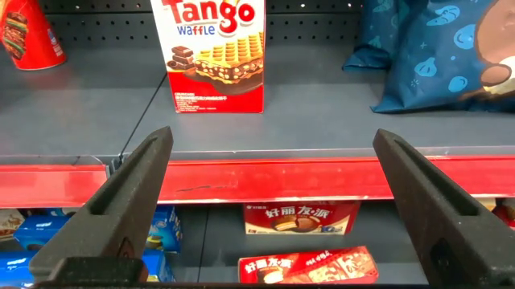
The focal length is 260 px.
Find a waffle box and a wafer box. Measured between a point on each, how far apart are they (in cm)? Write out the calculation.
Waffle box: pixel (210, 30), depth ≈ 27.1 cm
Wafer box: pixel (342, 266), depth ≈ 50.1 cm
Gap across the image ≈ 41.1 cm
Depth gap = 50.1 - 27.1 = 23.0 cm
Total distance = √(gap across the image² + depth gap²) = √(41.1² + 23.0²) = 47.1 cm
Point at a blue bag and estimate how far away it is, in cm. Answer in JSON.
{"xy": [451, 75], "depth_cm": 26.7}
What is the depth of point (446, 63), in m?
0.265
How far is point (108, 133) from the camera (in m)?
0.288
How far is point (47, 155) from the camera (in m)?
0.261
